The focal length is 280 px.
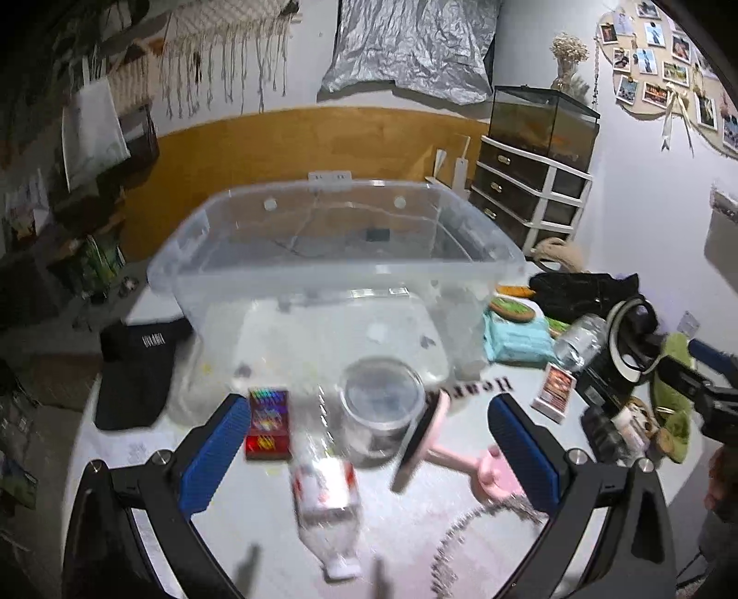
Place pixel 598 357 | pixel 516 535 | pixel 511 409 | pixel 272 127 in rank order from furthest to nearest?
pixel 272 127
pixel 598 357
pixel 516 535
pixel 511 409

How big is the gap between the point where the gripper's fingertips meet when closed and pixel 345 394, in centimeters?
15.2

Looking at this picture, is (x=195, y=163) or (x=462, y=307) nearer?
(x=462, y=307)

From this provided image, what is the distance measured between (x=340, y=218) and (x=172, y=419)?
402 mm

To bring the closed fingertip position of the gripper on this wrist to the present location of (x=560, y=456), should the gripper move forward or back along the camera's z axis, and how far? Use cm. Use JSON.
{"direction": "back", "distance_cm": 6.9}

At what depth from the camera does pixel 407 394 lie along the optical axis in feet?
0.91

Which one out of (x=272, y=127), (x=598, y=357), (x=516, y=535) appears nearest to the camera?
(x=516, y=535)

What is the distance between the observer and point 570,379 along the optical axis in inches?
14.29

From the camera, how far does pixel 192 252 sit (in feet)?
0.96

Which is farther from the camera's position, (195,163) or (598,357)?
(195,163)

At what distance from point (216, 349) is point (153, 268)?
0.399ft

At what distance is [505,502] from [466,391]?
0.17 meters

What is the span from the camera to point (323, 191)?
1.343 feet

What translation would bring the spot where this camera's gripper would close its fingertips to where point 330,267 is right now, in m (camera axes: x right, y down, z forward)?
(-0.028, -0.072, 0.086)

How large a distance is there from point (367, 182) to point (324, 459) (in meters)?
0.39

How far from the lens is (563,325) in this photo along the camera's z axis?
47.7 cm

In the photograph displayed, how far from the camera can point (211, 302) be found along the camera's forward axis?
0.23m

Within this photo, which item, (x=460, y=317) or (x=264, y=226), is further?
(x=264, y=226)

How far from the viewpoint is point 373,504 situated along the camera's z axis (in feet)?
0.85

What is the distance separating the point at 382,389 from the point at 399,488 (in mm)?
121

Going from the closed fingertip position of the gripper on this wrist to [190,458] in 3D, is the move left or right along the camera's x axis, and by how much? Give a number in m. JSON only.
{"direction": "left", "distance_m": 0.052}

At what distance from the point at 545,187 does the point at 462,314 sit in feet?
1.77

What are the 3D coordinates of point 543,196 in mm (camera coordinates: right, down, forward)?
(450, -305, 576)

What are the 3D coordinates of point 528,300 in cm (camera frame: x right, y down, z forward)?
(34.3, -3.3, 53.4)

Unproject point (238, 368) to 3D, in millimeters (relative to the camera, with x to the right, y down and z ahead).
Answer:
(-192, 79, 387)

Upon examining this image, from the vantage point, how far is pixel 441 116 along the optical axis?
0.89 metres

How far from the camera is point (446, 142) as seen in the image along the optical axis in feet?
3.12
